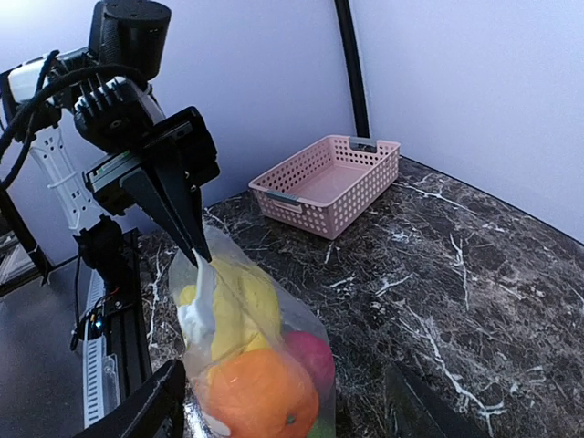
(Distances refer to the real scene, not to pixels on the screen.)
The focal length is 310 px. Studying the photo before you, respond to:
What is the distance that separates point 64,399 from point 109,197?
399 mm

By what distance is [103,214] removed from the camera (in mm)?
505

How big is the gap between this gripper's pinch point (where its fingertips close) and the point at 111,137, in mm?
149

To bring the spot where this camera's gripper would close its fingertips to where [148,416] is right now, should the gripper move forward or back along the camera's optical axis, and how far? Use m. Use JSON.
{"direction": "back", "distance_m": 0.030}

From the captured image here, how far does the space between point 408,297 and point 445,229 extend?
0.179 meters

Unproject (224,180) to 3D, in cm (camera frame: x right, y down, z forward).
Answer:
(-15.8, -10.5, 81.6)

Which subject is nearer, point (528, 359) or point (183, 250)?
point (183, 250)

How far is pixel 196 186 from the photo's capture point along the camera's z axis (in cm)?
24.6

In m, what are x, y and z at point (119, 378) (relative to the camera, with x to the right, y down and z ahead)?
(-0.244, 0.236, 0.381)

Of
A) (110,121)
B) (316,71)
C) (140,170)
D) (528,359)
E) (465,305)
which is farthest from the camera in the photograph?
(316,71)

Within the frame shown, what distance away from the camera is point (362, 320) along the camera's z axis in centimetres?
40.1

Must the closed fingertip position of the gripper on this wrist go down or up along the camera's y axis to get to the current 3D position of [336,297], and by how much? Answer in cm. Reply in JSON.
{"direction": "down", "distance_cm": 6.2}

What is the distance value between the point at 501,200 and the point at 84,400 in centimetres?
86.2

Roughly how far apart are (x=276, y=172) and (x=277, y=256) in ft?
0.681

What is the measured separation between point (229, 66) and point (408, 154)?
0.526 meters

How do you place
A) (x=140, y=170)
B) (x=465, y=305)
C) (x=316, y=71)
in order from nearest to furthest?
(x=140, y=170) → (x=465, y=305) → (x=316, y=71)

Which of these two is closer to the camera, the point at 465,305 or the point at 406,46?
the point at 465,305

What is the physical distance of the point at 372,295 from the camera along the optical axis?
434mm

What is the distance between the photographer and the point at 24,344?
46.2 cm

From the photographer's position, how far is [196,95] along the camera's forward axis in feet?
2.271

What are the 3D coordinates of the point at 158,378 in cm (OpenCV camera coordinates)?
(-3.6, 4.6, 7.8)

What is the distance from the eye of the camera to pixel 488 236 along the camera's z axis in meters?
0.467

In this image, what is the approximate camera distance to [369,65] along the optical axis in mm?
787

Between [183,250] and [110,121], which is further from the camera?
[183,250]

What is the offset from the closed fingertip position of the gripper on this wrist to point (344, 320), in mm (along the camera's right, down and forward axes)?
(83, 86, 315)

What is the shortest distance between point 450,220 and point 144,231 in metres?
0.726

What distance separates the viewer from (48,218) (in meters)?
0.653
